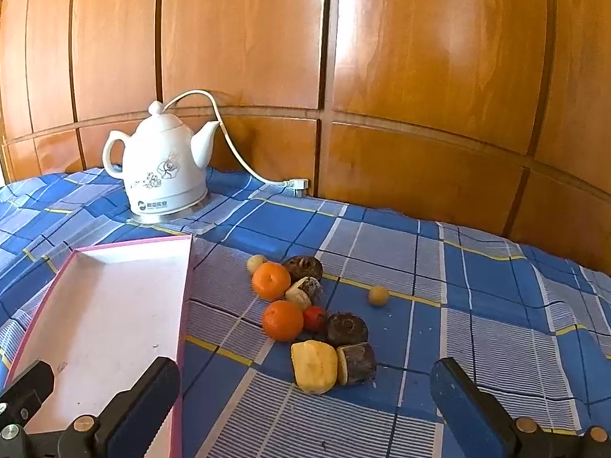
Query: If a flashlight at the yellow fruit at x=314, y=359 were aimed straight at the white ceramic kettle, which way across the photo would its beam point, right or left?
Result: Left
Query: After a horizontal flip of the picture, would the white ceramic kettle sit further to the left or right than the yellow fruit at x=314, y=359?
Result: Right
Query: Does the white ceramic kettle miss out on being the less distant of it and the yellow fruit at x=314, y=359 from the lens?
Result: Yes
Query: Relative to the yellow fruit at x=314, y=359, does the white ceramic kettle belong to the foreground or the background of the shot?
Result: The background
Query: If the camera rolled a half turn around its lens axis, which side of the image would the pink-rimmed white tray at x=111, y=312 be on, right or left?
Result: Right
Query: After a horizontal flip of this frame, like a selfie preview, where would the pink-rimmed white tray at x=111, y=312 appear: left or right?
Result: Right
